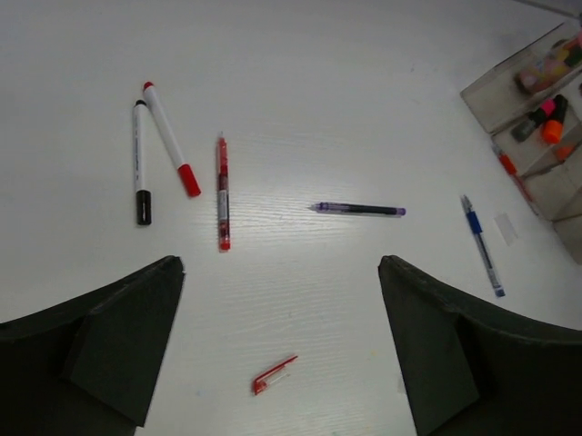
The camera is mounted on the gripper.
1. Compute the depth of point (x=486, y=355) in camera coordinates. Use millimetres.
about 68 millimetres
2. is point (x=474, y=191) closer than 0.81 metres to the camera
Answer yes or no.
yes
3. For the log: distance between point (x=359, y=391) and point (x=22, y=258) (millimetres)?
about 323 millimetres
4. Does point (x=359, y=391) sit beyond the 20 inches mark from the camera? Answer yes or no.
no
